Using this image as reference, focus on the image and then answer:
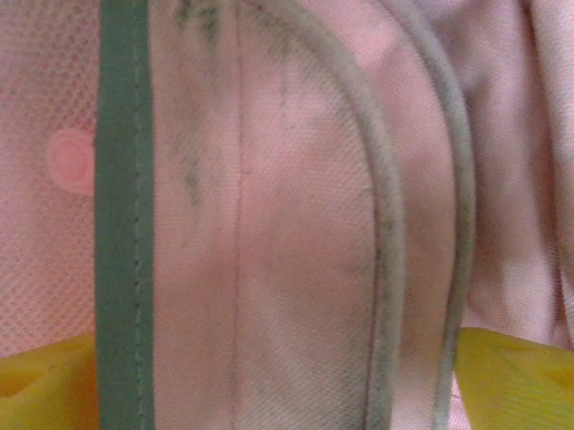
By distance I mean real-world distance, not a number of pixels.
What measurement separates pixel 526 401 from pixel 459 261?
3.4cm

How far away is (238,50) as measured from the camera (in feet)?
0.248

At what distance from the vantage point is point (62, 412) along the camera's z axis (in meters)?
0.066

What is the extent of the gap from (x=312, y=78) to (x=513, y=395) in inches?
3.07

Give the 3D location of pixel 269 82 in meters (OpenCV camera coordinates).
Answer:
(-0.003, -0.029, 0.076)

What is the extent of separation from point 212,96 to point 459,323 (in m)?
0.084

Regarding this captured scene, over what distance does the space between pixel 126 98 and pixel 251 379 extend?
0.066 meters

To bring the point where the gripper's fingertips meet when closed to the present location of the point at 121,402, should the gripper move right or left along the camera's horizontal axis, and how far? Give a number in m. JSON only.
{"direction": "left", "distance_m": 0.033}

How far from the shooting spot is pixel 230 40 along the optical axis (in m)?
0.075

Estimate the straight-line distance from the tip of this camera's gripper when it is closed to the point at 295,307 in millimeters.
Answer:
20

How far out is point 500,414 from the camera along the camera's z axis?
0.252 ft

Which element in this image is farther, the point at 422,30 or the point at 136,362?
the point at 422,30

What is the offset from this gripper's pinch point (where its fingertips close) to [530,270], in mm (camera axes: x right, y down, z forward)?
(69, -19, 7)

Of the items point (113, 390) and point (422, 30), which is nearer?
point (113, 390)

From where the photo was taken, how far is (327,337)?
3.06 inches

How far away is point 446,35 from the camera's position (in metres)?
0.100

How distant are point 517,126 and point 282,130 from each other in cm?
7.2

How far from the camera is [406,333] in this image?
8.8 centimetres

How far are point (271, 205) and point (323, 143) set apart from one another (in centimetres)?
1.8

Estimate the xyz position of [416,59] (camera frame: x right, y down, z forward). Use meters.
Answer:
(0.033, -0.040, 0.088)

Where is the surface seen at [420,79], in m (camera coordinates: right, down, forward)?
(0.034, -0.035, 0.089)

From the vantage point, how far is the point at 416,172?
3.42 inches

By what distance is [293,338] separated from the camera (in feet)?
0.262
